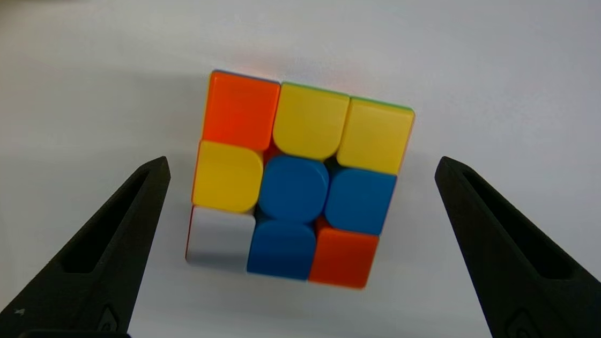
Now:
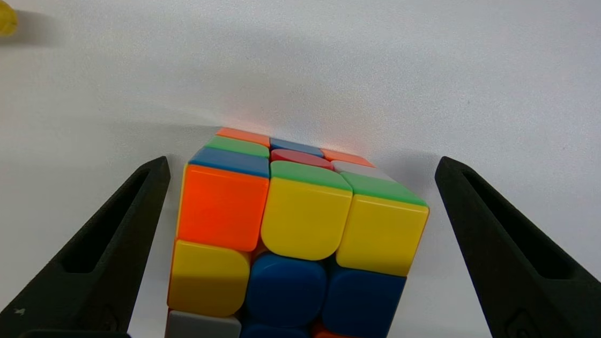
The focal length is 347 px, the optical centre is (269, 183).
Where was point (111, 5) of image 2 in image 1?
out of view
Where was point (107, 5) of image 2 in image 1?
out of view
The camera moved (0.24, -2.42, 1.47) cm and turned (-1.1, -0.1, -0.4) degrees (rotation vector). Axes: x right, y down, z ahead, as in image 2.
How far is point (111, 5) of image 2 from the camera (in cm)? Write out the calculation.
Match in image 1: out of view, so can't triangulate
Depth by eye ≈ 12.4 cm
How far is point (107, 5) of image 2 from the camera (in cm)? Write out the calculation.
Match in image 1: out of view, so can't triangulate
Depth by eye ≈ 12.4 cm
